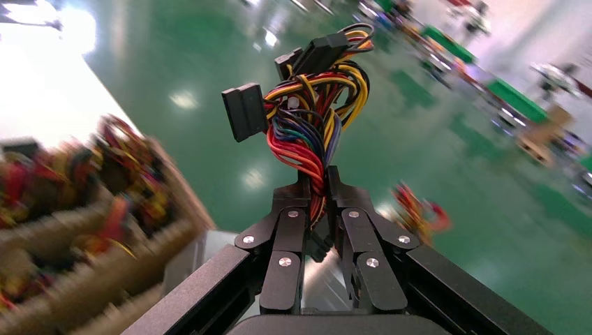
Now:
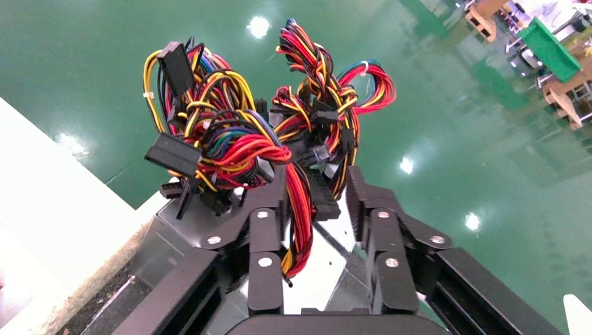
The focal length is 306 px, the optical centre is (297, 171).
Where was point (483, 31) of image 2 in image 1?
[536, 155]
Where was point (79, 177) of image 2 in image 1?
hidden
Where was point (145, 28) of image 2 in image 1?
[245, 153]
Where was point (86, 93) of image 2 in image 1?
[200, 198]
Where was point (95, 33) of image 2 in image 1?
[212, 156]
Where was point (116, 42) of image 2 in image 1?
[224, 163]
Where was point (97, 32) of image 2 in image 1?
[213, 155]
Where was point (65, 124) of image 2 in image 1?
hidden
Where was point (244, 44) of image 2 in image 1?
hidden
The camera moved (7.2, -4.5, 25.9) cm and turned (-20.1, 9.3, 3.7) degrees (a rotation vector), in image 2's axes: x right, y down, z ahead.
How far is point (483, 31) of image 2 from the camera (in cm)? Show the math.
In image 1: (536, 155)
Lens distortion: small
Without the rotation = (536, 155) rotated by (20.1, -9.3, -3.7) degrees = (476, 34)
Shift in x = 476 - 483 = -7 px, too small to triangulate
Depth by eye ≈ 414.8 cm
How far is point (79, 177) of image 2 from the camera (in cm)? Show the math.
In image 1: hidden, so can't triangulate
Depth by eye ≈ 48.7 cm
